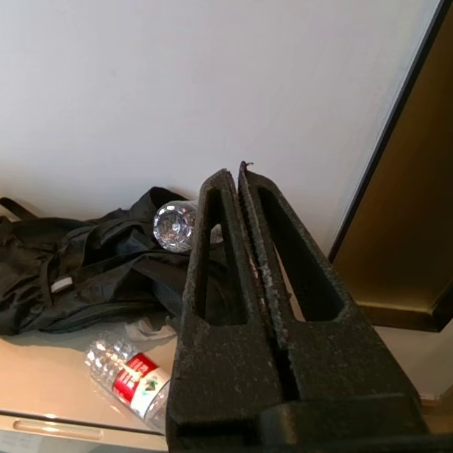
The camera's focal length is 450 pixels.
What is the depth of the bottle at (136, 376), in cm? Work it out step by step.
Real size ~ 6.9 cm
Endpoints: (118, 399), (150, 359)
Apparent size = sqrt((150 - 118)**2 + (399 - 359)**2) = 51 px
Distance = focal length * real size / apparent size = 450 * 6.9 / 51 = 60.9 cm
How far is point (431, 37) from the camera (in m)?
0.53
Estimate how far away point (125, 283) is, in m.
0.61
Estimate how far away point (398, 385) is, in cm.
6.9
